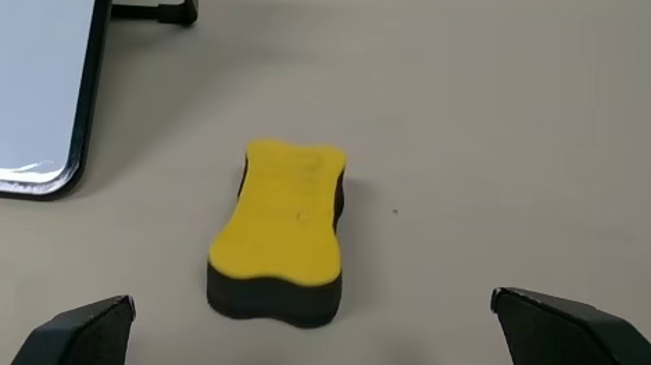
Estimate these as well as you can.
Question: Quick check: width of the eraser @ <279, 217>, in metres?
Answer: 0.035 m

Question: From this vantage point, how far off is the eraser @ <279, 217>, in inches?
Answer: 6.9 in

